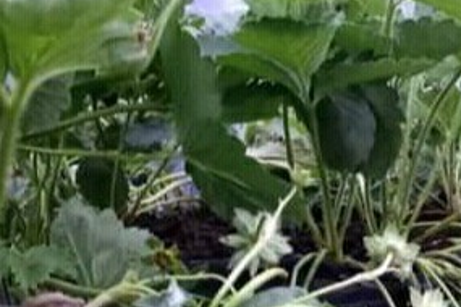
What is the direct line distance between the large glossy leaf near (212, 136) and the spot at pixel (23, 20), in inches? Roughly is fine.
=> Best guess: 10 inches.
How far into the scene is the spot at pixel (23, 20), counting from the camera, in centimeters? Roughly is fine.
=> I'd estimate 70 centimeters.
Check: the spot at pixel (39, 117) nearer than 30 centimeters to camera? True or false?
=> false
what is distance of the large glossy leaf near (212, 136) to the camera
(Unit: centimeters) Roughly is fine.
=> Its depth is about 94 centimeters.
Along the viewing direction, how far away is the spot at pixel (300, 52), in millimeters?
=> Roughly 968 millimeters from the viewpoint.
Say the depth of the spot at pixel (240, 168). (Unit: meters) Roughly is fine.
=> Maybe 0.96 meters.
